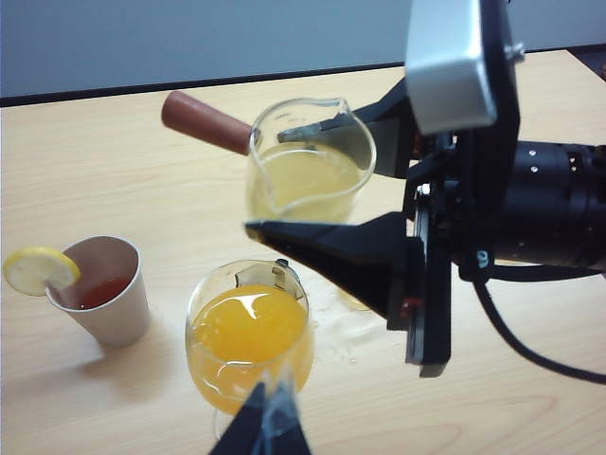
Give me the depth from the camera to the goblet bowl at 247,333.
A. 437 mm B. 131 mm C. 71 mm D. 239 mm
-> D
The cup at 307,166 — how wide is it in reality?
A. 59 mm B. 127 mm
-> A
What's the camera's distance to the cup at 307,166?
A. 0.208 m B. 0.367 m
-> A
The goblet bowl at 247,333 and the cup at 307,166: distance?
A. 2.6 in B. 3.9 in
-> B
